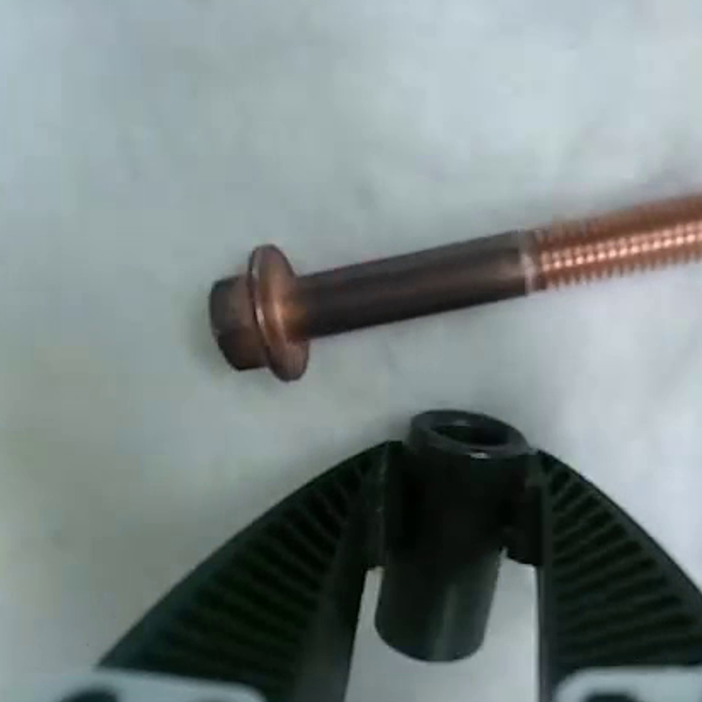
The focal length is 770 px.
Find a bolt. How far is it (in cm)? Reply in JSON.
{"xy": [469, 278], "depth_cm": 10.9}
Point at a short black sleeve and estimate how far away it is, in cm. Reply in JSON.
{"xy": [447, 534], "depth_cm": 11.3}
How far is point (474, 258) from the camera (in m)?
0.109
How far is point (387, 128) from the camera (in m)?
0.118
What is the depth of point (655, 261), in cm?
10.8
